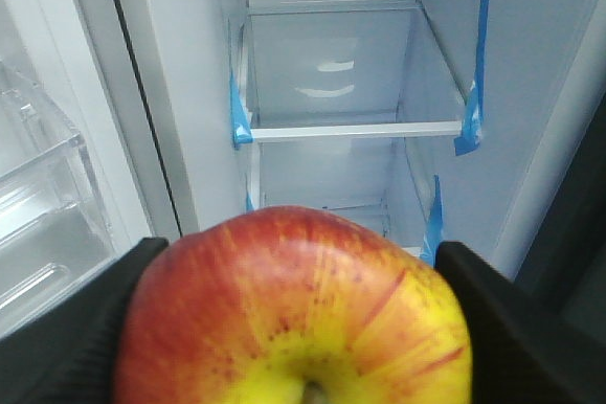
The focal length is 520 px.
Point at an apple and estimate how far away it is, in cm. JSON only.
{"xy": [296, 315], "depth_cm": 7.6}
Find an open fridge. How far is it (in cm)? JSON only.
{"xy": [337, 70], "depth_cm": 105.2}
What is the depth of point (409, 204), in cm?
104.0
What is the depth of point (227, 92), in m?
0.615
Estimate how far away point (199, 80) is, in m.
0.447
